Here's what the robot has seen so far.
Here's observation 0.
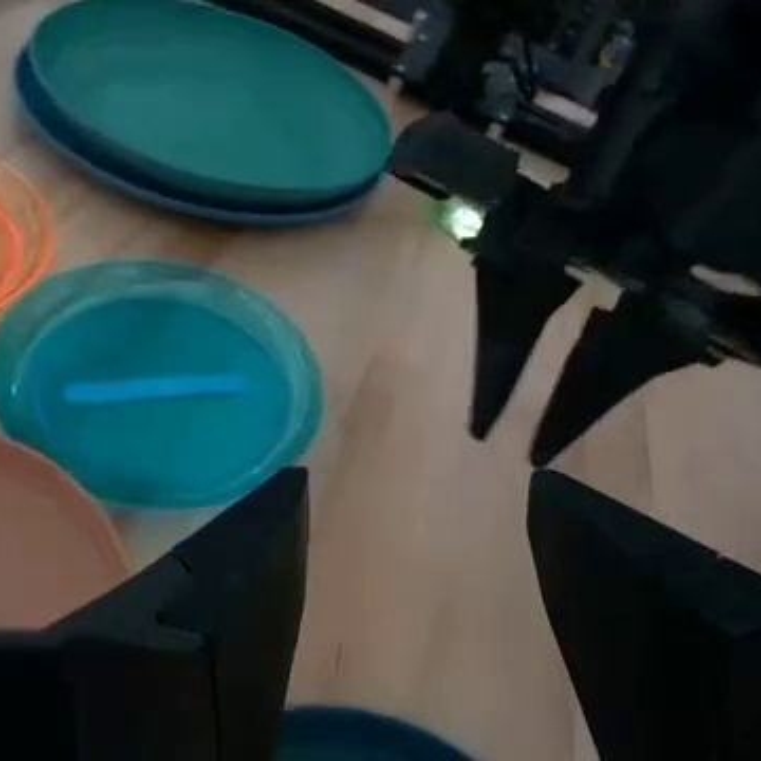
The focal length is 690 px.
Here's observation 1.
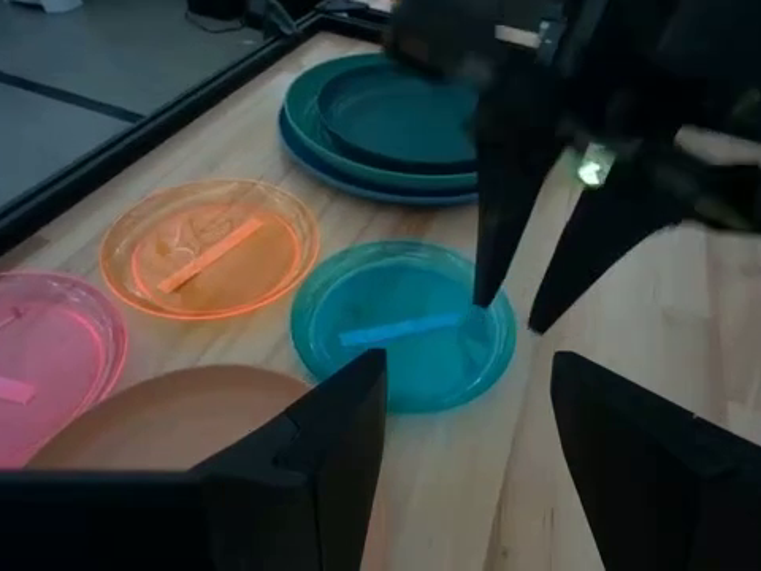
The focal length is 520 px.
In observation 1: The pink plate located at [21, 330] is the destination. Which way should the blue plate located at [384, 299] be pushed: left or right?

left

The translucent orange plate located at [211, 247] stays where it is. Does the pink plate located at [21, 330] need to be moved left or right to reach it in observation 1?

right

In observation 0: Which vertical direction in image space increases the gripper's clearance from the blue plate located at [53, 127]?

down

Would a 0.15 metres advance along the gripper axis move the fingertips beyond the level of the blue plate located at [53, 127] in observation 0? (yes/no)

No

